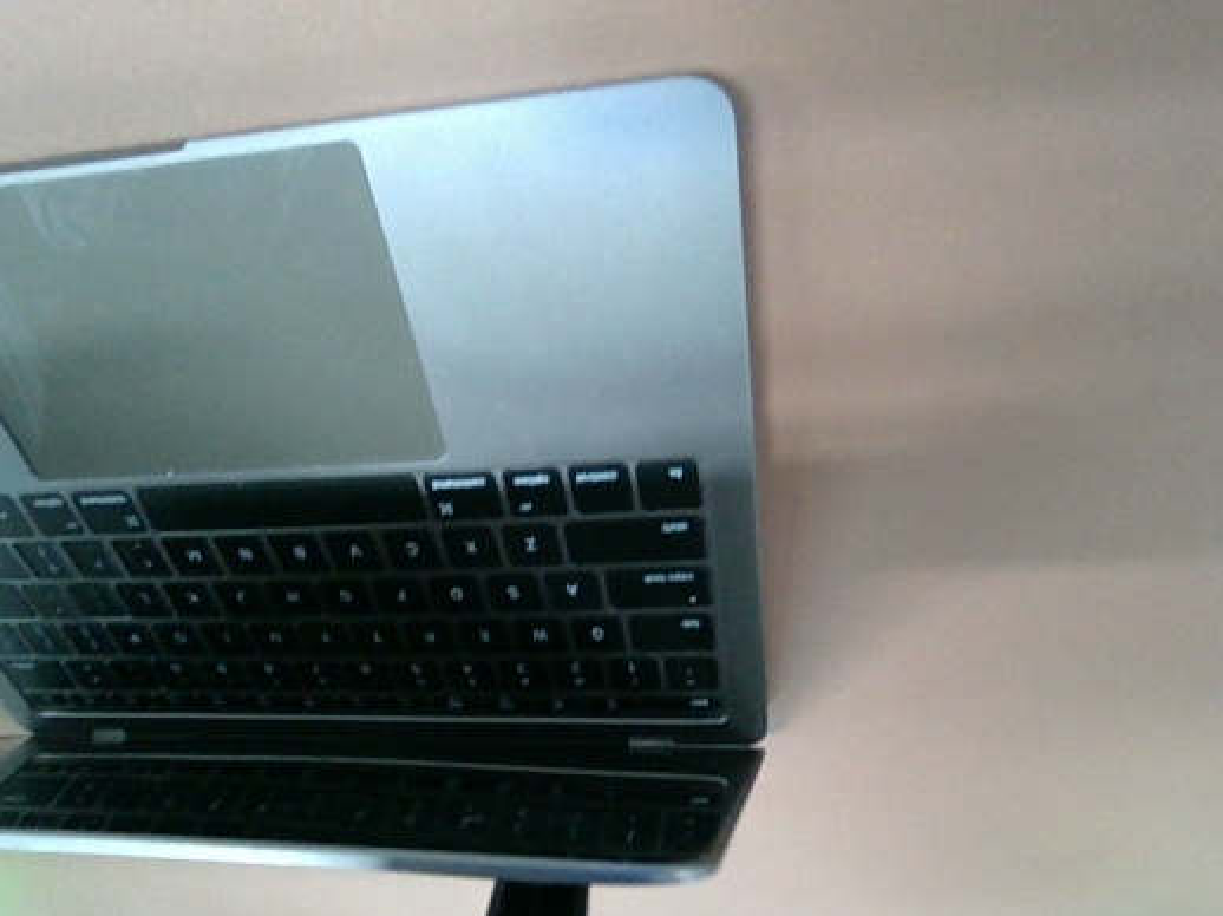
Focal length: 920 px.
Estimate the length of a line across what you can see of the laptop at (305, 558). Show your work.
Real size: about 17.9 cm
Opposite edges: (293, 128), (314, 861)
Size in the image = sqrt((314 - 293)^2 + (861 - 128)^2) = 733 px
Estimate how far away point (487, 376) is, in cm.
23.9
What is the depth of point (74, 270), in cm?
23.6
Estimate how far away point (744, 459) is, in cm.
24.5
